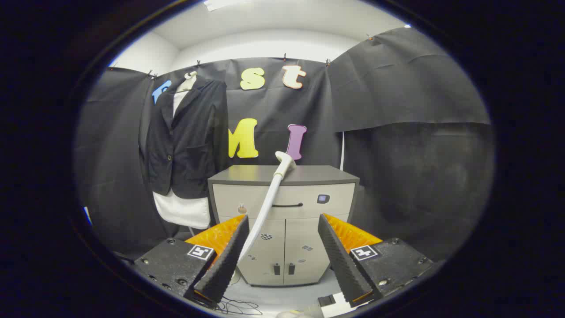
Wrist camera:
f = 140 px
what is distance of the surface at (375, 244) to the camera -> 6.7 cm.
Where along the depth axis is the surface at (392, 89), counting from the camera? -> 45.5 cm.
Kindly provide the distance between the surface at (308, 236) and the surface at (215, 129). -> 58.2 cm.
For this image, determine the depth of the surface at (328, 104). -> 100.4 cm.
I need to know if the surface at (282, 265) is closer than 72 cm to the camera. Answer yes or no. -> Yes.
